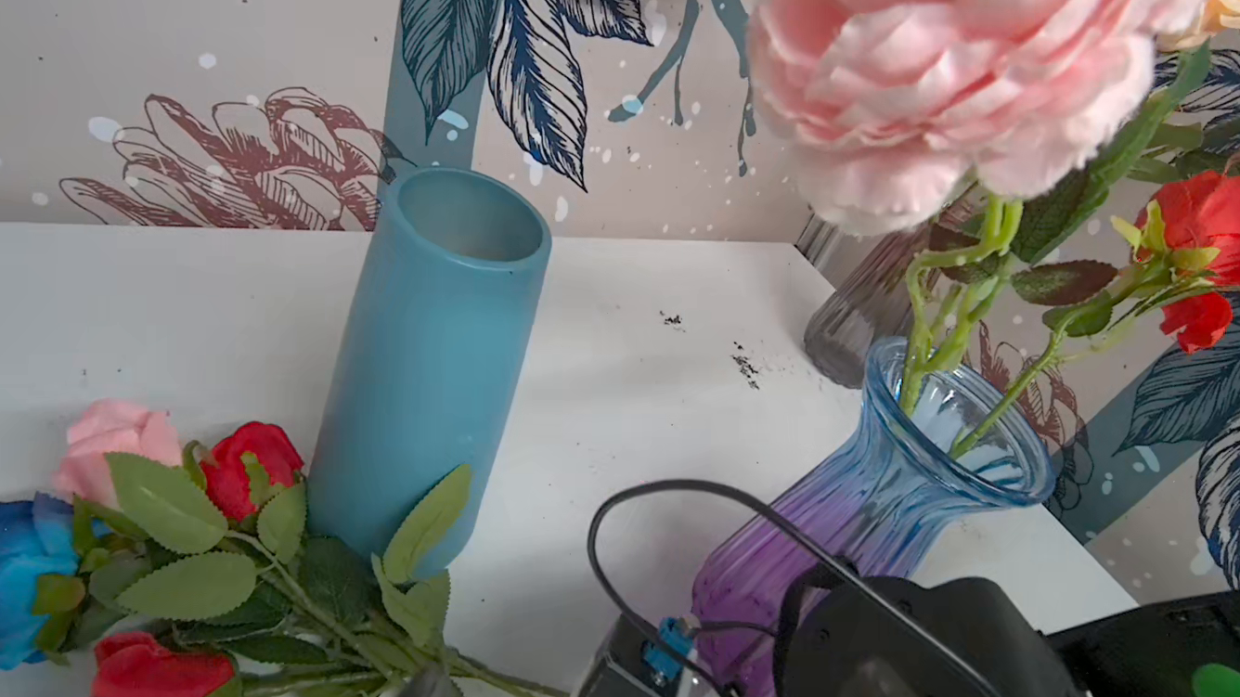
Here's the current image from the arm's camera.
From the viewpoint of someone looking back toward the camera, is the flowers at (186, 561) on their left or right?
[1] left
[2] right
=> 2
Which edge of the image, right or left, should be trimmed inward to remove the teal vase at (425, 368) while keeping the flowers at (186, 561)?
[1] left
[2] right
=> 2
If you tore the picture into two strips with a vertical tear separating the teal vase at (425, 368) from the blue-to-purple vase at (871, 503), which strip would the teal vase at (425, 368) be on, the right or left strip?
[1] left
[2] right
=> 1
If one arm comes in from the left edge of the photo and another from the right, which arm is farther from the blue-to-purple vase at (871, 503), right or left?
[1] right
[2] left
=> 2
